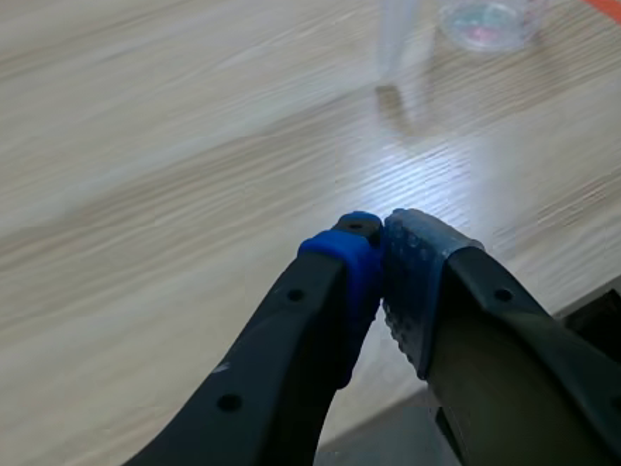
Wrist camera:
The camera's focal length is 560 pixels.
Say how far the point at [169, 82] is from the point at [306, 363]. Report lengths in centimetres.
About 36.5 cm.
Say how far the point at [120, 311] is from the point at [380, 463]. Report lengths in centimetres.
About 74.4 cm.
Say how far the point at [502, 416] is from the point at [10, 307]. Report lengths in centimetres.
About 30.3 cm.
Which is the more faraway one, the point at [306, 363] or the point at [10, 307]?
The point at [10, 307], it's more distant.
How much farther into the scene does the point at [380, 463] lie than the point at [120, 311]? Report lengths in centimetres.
The point at [380, 463] is 62.2 cm farther back.
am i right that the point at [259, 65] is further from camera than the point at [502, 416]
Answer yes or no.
yes
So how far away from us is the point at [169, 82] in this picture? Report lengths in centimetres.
Looks like 41.0 cm.
